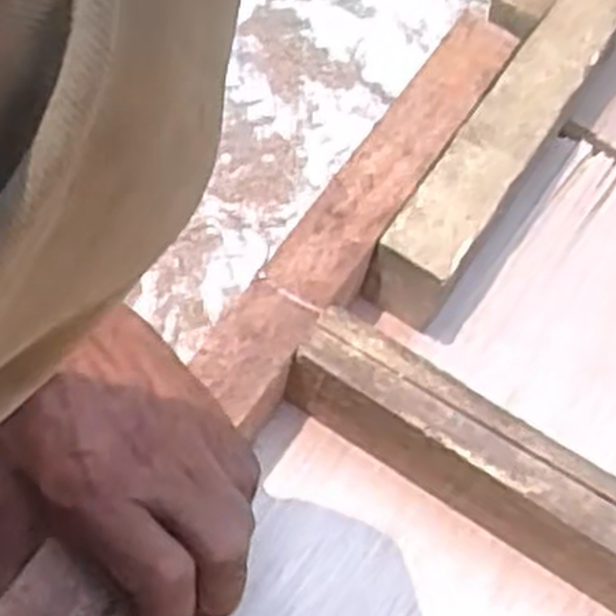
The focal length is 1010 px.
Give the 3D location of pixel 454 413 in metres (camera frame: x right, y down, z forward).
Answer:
(0.062, 0.045, 0.433)

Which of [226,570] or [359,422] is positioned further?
[359,422]

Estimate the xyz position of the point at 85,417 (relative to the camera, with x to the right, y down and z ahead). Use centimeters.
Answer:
(-8.3, 4.1, 37.7)

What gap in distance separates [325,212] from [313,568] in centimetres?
16.2

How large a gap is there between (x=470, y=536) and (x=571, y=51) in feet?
0.831

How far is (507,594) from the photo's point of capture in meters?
0.455

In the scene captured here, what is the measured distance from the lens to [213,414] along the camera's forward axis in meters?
0.403

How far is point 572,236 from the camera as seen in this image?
0.547 metres

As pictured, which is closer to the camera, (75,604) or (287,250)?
(75,604)

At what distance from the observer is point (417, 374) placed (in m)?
0.440

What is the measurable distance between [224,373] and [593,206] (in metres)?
0.244

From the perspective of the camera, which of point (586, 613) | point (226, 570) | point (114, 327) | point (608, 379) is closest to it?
point (226, 570)

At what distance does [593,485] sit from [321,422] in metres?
0.129

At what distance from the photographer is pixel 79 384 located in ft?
1.265

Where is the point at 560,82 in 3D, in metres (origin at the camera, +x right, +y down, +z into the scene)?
(0.129, -0.115, 0.518)

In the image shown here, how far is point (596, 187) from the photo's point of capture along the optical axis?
563mm

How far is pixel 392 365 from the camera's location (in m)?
0.440

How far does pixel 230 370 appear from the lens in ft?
1.408

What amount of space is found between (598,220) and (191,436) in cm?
27.8

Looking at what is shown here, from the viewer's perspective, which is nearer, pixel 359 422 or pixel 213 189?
pixel 359 422

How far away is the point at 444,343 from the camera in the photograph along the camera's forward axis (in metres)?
0.509

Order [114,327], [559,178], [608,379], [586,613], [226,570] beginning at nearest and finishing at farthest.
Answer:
[226,570] < [114,327] < [586,613] < [608,379] < [559,178]

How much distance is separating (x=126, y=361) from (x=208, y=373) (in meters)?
0.042
